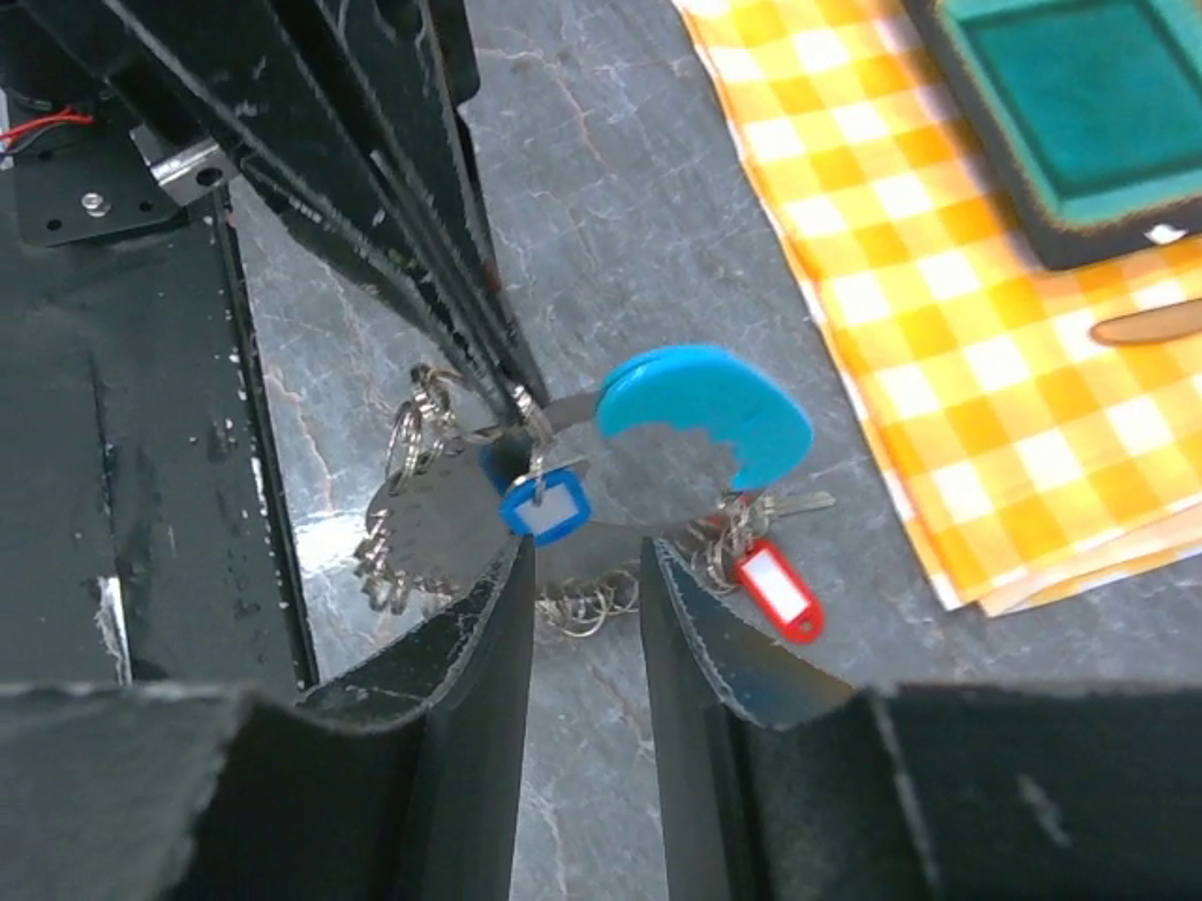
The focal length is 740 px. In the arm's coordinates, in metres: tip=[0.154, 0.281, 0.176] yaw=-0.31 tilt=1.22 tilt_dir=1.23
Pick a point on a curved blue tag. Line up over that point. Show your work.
Curved blue tag: at (690, 385)
Spot straight below the gripper: (561, 637)
Offset right in the picture ≈ 0.026 m
Offset up in the picture ≈ 0.046 m
Picture right, in the arm's axes = (cos(yaw), sin(yaw)) = (cos(-0.31), sin(-0.31)) = (0.952, -0.305)
Picture up, in the arm's axes = (-sin(yaw), cos(yaw)) = (0.305, 0.952)
Move = offset right × picture right + offset up × picture up = 0.026 × (0.952, -0.305) + 0.046 × (0.305, 0.952) = (0.039, 0.036) m
Target = tip + move = (0.154, 0.281) + (0.039, 0.036) = (0.193, 0.317) m
Length of the move = √(0.039² + 0.036²) = 0.053 m
Lined up before the move (within 0.02 m)? 0.053 ≥ 0.02, so no
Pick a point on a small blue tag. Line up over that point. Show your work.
Small blue tag: at (553, 517)
Spot straight below the gripper: (561, 637)
Offset right in the picture ≈ -0.006 m
Offset up in the picture ≈ 0.016 m
Picture right, in the arm's axes = (cos(yaw), sin(yaw)) = (cos(-0.31), sin(-0.31)) = (0.952, -0.305)
Picture up, in the arm's axes = (-sin(yaw), cos(yaw)) = (0.305, 0.952)
Move = offset right × picture right + offset up × picture up = -0.006 × (0.952, -0.305) + 0.016 × (0.305, 0.952) = (-0.001, 0.017) m
Target = tip + move = (0.154, 0.281) + (-0.001, 0.017) = (0.153, 0.298) m
Length of the move = √((-0.001)² + 0.017²) = 0.017 m
Lined up before the move (within 0.02 m)? 0.017 < 0.02, so yes
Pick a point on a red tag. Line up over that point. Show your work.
Red tag: at (765, 573)
Spot straight below the gripper: (561, 637)
Offset right in the picture ≈ 0.082 m
Offset up in the picture ≈ 0.024 m
Picture right, in the arm's axes = (cos(yaw), sin(yaw)) = (cos(-0.31), sin(-0.31)) = (0.952, -0.305)
Picture up, in the arm's axes = (-sin(yaw), cos(yaw)) = (0.305, 0.952)
Move = offset right × picture right + offset up × picture up = 0.082 × (0.952, -0.305) + 0.024 × (0.305, 0.952) = (0.085, -0.002) m
Target = tip + move = (0.154, 0.281) + (0.085, -0.002) = (0.239, 0.279) m
Length of the move = √(0.085² + (-0.002)²) = 0.085 m
Lined up before the move (within 0.02 m)? 0.085 ≥ 0.02, so no
